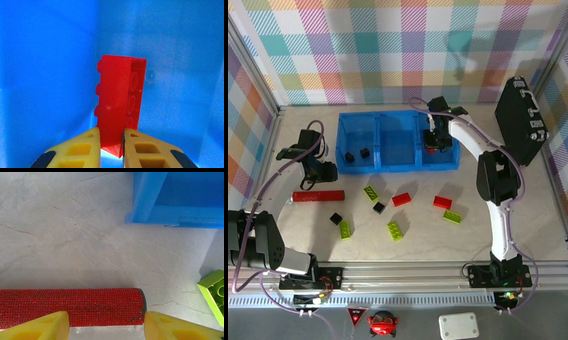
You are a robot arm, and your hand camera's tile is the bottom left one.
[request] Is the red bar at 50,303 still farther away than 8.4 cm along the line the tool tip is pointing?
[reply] No.
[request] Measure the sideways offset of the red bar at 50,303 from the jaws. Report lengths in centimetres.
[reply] Left by 5.3 cm.
